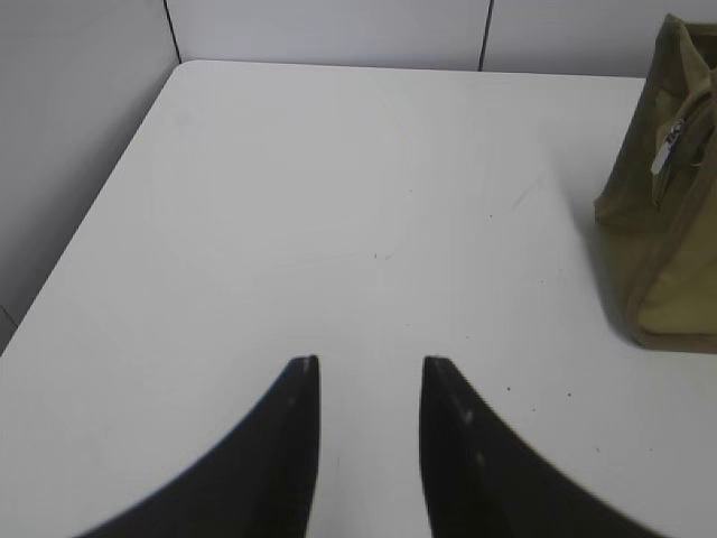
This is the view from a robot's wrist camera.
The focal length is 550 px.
In which direction and by how much should the end effector translate sideways to align with the bag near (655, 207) (centimeters)? Leave out the unit. Use signs: + is right. Answer: +21.5
20 cm forward along the gripper axis — would that still leave it short of the bag? Reply YES or NO. Answer: YES
